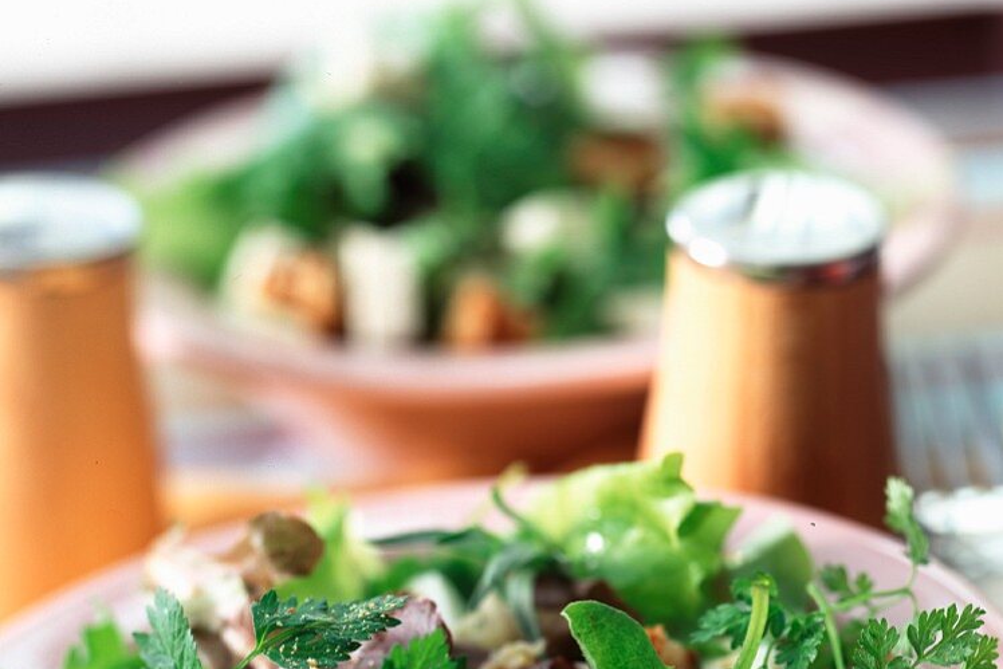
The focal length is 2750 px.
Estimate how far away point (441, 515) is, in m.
0.609
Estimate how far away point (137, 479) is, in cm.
67.9
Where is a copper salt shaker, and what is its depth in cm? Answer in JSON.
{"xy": [777, 342], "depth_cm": 62.6}
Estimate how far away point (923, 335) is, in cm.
79.6
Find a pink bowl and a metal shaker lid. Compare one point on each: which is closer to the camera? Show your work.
Pink bowl: pixel (523, 380), depth: about 71.2 cm
Metal shaker lid: pixel (781, 227), depth: about 63.1 cm
Comparison: 63.1 < 71.2
Answer: metal shaker lid
